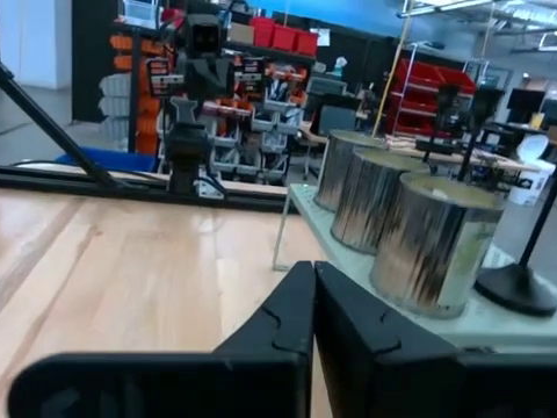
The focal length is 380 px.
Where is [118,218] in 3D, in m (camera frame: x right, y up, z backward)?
(-0.276, -0.017, -0.645)

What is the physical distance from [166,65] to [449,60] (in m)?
4.908

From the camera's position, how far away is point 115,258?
0.530 meters

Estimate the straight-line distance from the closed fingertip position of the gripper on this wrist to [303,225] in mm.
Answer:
654

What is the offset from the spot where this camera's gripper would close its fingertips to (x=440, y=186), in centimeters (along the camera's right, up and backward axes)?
(11.5, 3.7, -18.0)

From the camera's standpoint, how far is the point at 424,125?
188.16 inches

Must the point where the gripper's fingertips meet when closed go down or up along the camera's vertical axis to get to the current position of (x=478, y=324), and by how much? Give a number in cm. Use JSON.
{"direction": "down", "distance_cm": 6.7}

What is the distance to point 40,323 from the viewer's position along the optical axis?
388mm

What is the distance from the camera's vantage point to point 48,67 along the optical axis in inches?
161.29

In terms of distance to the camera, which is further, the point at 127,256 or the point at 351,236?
the point at 127,256

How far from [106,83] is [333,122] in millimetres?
1564

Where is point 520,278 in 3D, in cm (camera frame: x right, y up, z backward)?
(20.5, -5.9, -31.9)

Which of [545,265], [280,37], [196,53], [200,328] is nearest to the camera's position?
[200,328]

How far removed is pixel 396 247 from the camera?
0.281 meters

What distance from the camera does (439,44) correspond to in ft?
14.997

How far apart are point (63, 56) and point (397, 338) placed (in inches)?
196.87

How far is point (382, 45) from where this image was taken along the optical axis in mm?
4366

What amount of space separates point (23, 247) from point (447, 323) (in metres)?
0.531

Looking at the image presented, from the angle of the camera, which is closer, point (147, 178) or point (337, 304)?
point (337, 304)

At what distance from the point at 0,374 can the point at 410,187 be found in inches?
14.89

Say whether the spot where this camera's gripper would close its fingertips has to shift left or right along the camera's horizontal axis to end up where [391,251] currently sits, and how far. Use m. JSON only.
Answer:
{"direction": "right", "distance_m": 0.076}

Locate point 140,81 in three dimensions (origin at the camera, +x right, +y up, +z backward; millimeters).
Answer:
(-929, 857, -2521)

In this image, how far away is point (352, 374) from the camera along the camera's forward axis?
6.8cm

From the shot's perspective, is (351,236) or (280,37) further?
(280,37)

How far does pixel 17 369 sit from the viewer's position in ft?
1.081

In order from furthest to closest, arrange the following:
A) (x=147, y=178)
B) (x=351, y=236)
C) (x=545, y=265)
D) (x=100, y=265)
(x=545, y=265)
(x=147, y=178)
(x=100, y=265)
(x=351, y=236)

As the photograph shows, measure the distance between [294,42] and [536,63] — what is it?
3766mm
